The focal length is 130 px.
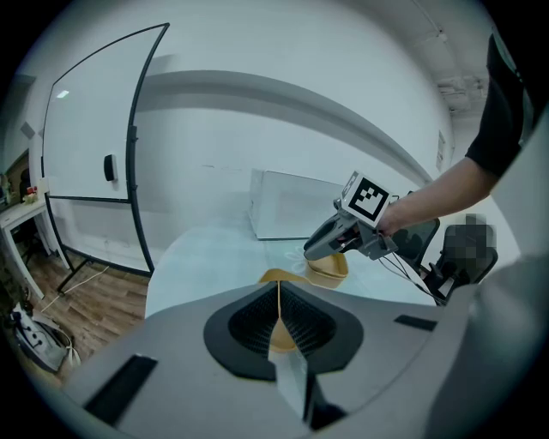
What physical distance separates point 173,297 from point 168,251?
175mm

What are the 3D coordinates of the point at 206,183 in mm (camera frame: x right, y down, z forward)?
(-418, -209, 714)

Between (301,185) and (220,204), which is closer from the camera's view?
(301,185)

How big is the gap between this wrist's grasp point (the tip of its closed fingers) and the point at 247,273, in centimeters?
24.3

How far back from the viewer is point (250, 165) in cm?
73.3

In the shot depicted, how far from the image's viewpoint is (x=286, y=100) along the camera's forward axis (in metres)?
0.630

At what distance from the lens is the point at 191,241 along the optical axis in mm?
395

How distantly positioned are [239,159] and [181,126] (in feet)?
1.354

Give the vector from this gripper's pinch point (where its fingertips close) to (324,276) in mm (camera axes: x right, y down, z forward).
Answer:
(117, 95, 194)

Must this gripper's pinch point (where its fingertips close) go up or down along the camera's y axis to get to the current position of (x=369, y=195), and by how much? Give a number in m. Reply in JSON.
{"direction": "up", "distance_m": 0.088}

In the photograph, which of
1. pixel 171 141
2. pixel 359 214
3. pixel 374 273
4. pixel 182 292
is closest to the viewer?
pixel 359 214

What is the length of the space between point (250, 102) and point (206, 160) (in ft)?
1.419

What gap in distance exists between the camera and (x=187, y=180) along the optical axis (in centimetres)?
67.9

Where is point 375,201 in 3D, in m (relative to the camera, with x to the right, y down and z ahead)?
(0.152, -0.025, 0.169)

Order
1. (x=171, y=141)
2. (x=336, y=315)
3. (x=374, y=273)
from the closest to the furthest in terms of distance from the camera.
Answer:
(x=336, y=315) → (x=374, y=273) → (x=171, y=141)

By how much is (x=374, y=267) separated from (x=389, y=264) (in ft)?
0.366

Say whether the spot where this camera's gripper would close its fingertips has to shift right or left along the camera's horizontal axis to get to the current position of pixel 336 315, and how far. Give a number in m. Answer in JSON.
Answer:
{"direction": "right", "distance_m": 0.023}

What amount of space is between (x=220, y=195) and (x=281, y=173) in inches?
20.09

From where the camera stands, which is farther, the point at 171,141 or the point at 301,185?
the point at 171,141

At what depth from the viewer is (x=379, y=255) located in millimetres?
209

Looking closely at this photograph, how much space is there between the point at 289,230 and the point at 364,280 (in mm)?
316

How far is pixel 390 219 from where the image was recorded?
0.656 ft

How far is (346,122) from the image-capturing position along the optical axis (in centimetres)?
74.1

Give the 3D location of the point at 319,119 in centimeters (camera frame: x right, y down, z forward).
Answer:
(28.8, -65.3, 70.9)

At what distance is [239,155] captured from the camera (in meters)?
0.702

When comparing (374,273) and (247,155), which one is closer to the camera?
(374,273)

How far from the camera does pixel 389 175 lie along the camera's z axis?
38.91 inches
